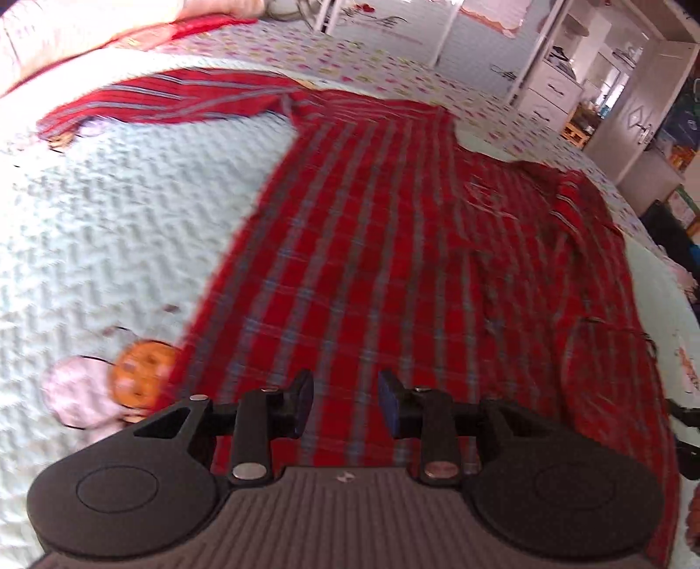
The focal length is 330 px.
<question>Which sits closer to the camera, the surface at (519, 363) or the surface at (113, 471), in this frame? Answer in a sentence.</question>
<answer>The surface at (113, 471) is closest.</answer>
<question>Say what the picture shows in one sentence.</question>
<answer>The picture shows a red striped shirt laid out on a pale quilted bed cover, with a black gripper in the foreground.</answer>
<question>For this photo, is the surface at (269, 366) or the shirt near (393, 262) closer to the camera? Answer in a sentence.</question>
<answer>It's the surface at (269, 366).</answer>
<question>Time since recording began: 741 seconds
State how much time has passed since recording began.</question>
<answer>741 seconds have passed since recording began.</answer>
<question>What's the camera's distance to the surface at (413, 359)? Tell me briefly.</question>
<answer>Roughly 8.2 in.</answer>
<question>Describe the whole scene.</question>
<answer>A red striped garment with long sleeves is spread out on a bed with a pale quilted cover that has cartoon-like prints on it. The black fingers of a gripper reach in from the bottom of the view. In the background there are white drawers and an open door.</answer>
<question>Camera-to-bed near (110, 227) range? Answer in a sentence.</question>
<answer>It's 8.0 in away.</answer>
